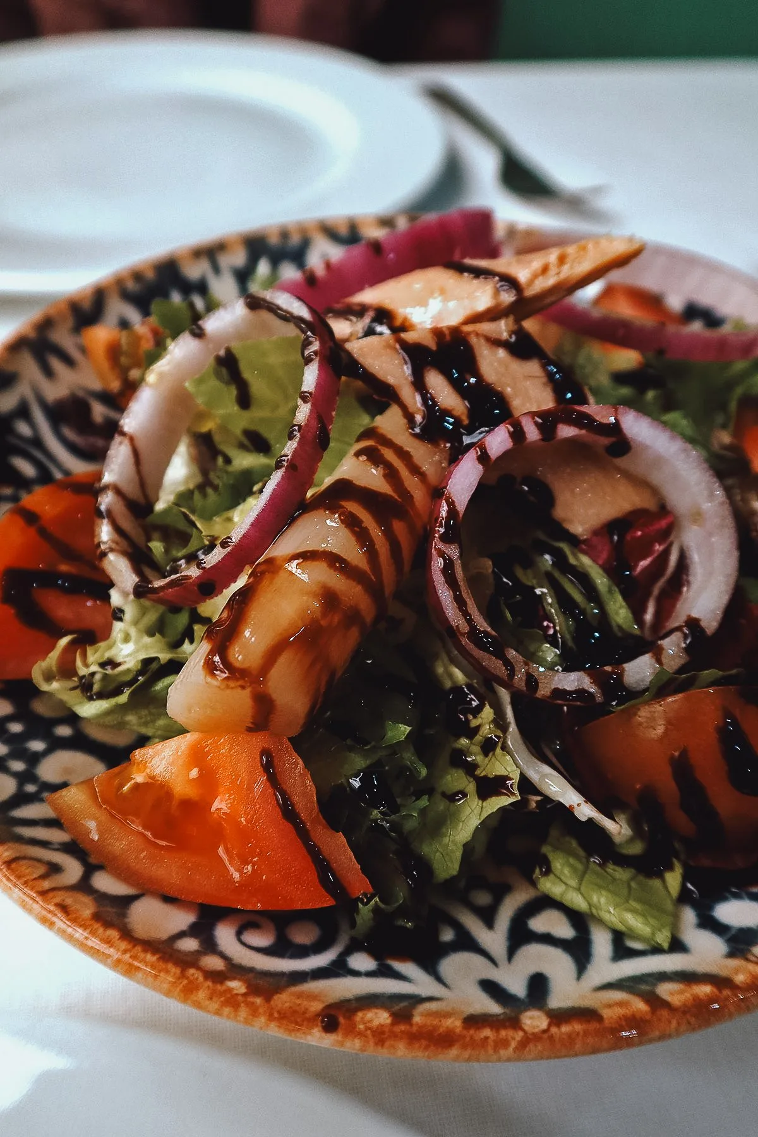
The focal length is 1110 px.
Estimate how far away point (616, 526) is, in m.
0.236
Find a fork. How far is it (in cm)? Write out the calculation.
Position in the image: (518, 163)
Opposite edges: (425, 83), (605, 220)
Apparent size = sqrt((605 - 425)^2 + (220 - 83)^2) = 226 px
Real size: about 8.5 cm
Distance from the camera = focal length * real size / apparent size = 1110 * 8.5 / 226 = 41.7 cm
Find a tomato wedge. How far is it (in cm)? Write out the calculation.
Position in the image: (214, 824)
Opposite edges: (55, 793), (355, 858)
Apparent size = sqrt((355 - 55)^2 + (858 - 793)^2) = 307 px
Real size: about 5.5 cm
Distance from the camera = focal length * real size / apparent size = 1110 * 5.5 / 307 = 19.9 cm
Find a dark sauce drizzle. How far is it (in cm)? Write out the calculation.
Position in the image: (304, 834)
Opposite edges: (260, 751), (342, 903)
Apparent size = sqrt((342 - 260)^2 + (903 - 751)^2) = 173 px
Real size: about 3.1 cm
Distance from the camera = focal length * real size / apparent size = 1110 * 3.1 / 173 = 19.9 cm
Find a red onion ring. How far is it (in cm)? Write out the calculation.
Position in the image: (168, 427)
Opposite edges: (127, 594), (300, 300)
Apparent size = sqrt((300 - 127)^2 + (594 - 300)^2) = 341 px
Real size: about 7.3 cm
Distance from the camera = focal length * real size / apparent size = 1110 * 7.3 / 341 = 23.8 cm
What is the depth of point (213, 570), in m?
0.217
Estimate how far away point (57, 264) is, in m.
0.345
